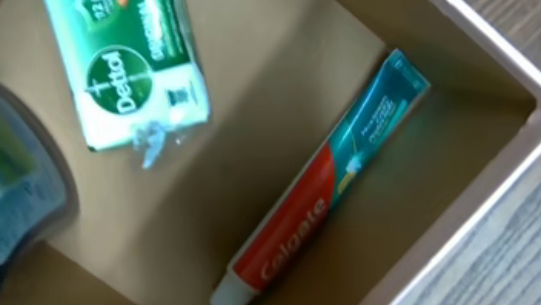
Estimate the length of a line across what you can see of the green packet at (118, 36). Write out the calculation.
True size ≈ 5.4 cm
Opposite edges: (61, 52), (187, 17)
Apparent size = sqrt((187 - 61)^2 + (52 - 17)^2) = 131 px
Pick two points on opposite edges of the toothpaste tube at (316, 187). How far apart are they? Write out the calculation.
True size ≈ 2.3 cm
Opposite edges: (300, 174), (336, 203)
Apparent size = sqrt((336 - 300)^2 + (203 - 174)^2) = 46 px
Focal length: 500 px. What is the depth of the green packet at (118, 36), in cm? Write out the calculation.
Depth = focal length * true size / apparent size = 500 * 5.4 / 131 = 20.6 cm
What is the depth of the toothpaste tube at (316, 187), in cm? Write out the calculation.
Depth = focal length * true size / apparent size = 500 * 2.3 / 46 = 25.0 cm
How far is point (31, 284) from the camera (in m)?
0.224
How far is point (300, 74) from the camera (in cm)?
23.4
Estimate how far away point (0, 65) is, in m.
0.234
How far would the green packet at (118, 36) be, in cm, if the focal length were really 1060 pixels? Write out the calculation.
Depth = focal length * true size / apparent size = 1060 * 5.4 / 131 = 43.7 cm
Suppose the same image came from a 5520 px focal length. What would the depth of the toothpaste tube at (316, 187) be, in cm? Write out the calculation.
Depth = focal length * true size / apparent size = 5520 * 2.3 / 46 = 276.0 cm
